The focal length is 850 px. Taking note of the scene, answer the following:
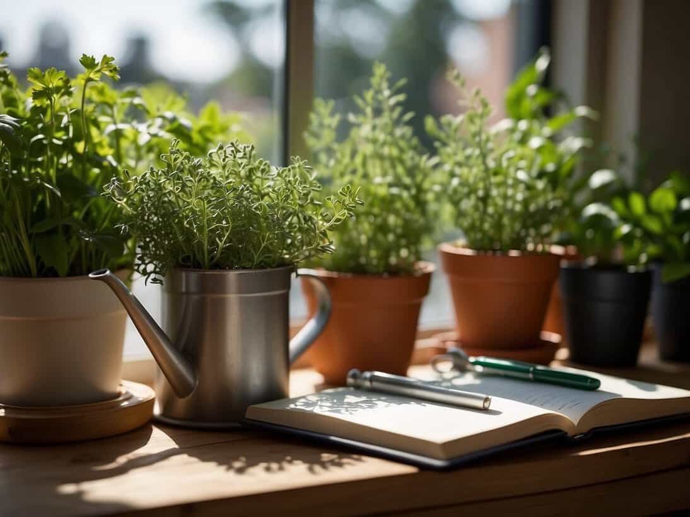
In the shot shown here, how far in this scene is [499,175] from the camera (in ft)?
4.01

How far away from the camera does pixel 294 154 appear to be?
127 centimetres

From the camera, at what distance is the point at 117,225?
0.84m

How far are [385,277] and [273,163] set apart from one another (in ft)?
1.06

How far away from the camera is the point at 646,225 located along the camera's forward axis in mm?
1313

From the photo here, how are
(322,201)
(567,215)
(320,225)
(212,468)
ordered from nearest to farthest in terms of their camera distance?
(212,468) < (320,225) < (322,201) < (567,215)

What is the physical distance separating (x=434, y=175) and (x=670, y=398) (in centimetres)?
45

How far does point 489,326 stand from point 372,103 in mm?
367

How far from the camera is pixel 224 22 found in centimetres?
129

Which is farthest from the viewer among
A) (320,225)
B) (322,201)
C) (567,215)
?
(567,215)

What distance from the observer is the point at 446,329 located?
1.49 metres

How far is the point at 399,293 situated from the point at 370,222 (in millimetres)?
104

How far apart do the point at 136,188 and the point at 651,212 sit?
2.77 ft

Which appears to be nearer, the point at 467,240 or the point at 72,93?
the point at 72,93

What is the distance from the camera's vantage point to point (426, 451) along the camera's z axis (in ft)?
2.56

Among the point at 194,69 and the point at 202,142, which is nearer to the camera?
the point at 202,142

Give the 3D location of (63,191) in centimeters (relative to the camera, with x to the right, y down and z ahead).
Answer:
(-29, -7, 89)

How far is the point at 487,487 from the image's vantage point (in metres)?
0.78

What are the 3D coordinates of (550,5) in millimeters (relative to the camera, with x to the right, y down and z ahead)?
(392, -484, 1628)

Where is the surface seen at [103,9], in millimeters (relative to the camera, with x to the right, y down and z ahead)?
(-335, -345, 1184)

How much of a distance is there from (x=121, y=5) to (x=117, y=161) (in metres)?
0.31

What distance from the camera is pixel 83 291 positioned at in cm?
88

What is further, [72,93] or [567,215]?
[567,215]
